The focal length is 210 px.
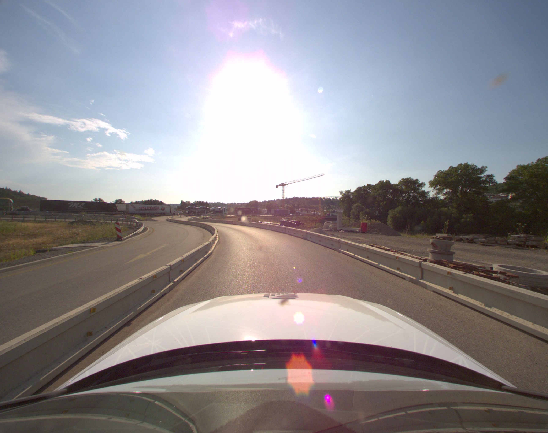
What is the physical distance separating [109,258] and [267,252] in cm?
613

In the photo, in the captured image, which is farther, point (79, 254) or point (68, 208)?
point (68, 208)

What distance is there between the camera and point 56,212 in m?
54.8

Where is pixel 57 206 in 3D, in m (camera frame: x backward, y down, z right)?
(-56.98, -2.28, -61.18)

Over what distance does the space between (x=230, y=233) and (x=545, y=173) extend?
348ft

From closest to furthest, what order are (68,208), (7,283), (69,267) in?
(7,283) → (69,267) → (68,208)

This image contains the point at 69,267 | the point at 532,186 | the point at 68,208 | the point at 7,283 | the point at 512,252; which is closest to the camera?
the point at 7,283

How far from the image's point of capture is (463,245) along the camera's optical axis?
1020 centimetres

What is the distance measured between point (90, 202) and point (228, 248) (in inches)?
2979

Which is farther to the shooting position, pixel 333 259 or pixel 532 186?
pixel 532 186

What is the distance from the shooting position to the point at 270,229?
64.1 ft

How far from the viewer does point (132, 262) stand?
7.02 metres

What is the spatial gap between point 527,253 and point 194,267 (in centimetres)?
1253

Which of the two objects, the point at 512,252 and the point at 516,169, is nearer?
the point at 512,252

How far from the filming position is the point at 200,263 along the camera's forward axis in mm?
6576

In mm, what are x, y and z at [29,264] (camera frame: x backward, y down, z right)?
(-6747, 1590, -8159)

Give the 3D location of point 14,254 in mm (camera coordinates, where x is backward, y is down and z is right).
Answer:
(-10185, 1944, -13097)

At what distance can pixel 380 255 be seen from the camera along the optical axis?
5.76 metres

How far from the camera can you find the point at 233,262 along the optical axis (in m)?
6.84

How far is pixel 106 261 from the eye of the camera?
7.32m

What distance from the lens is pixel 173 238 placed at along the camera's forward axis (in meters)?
14.8

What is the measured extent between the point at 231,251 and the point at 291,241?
3859 mm

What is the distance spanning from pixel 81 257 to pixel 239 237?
795cm
